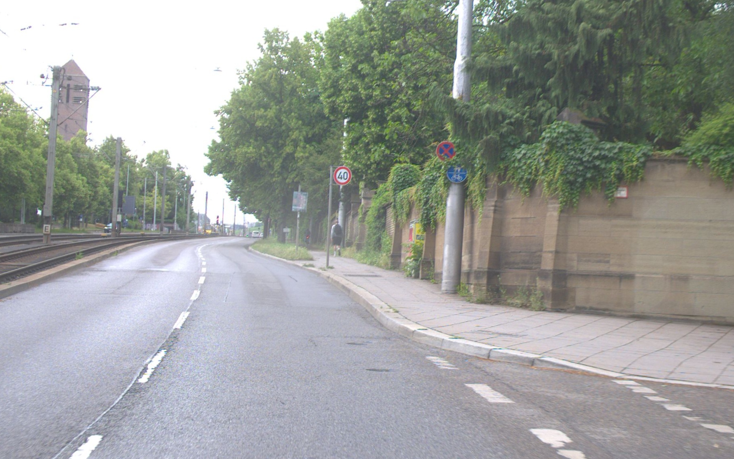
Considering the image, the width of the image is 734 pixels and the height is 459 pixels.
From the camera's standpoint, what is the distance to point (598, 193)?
23.6 meters

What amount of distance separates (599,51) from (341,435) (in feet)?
49.7

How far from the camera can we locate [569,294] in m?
23.5

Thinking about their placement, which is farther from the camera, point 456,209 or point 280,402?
point 456,209

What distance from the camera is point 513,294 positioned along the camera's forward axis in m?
25.2

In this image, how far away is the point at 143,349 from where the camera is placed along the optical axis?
50.6 ft

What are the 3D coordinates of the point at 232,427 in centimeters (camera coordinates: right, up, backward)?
(-99, -144, -1012)

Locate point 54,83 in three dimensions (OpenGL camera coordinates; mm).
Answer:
(-13854, 6432, -60986)

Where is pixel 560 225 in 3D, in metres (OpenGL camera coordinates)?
(3.35, 0.07, -23.82)

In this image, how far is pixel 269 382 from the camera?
42.5 ft

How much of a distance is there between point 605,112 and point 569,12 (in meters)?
1.95

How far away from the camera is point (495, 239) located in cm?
2543

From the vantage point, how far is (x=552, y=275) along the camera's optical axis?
77.9ft

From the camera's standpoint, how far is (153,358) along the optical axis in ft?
48.0

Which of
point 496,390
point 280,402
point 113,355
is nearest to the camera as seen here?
point 280,402

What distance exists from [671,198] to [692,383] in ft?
30.7

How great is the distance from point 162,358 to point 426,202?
25.4 metres

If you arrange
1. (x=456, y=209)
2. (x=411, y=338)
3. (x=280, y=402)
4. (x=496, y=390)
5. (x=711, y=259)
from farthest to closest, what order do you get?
(x=456, y=209), (x=711, y=259), (x=411, y=338), (x=496, y=390), (x=280, y=402)

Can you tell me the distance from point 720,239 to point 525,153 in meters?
4.03

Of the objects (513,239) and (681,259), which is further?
(513,239)

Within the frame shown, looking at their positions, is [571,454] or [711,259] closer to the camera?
[571,454]

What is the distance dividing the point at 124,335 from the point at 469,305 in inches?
313

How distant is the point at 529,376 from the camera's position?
46.7 feet
